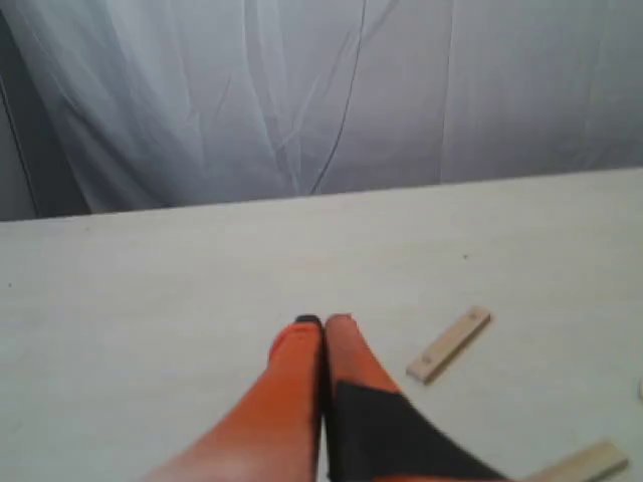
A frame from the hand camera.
How much left-right adjustment before the fingers are lined up with the cut-off stick at pixel column 583, row 464 (inches)? Reply in plain English.
Answer:
Looks like 6.6 inches to the right.
Along the approach direction, how far must the gripper still advance to reach the marked stick at pixel column 448, row 344 (inches)? Reply in plain English.
Answer:
Close to 10.1 inches.
Need to know: does aligning with the marked stick at pixel column 448, row 344 require a leftward move of the jaws?
Answer:
no
Quick check: fingertips to the cut-off stick at pixel column 583, row 464, along the approach axis, how far (inches)? Reply in plain English.
Answer:
Still 5.7 inches.
wrist view, how much up or down to line the jaws with the cut-off stick at pixel column 583, row 464 (inches)? Reply in plain English.
Answer:
7.4 inches down in the tool frame.
